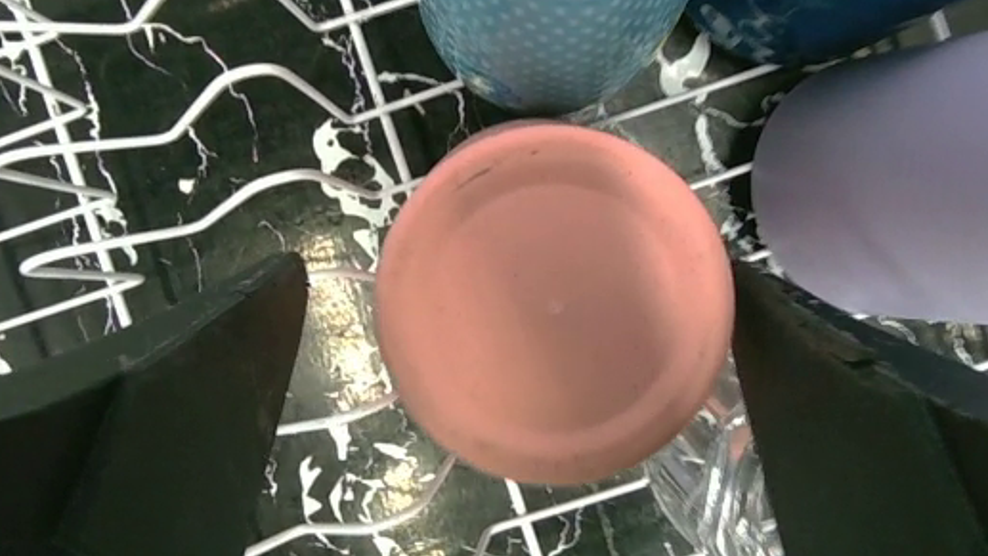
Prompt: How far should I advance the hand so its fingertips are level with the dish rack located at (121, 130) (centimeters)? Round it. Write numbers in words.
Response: Eleven centimetres.

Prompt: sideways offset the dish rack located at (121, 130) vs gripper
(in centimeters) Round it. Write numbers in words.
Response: Fifteen centimetres left.

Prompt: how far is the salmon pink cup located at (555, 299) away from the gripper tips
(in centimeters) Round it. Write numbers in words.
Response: Three centimetres.

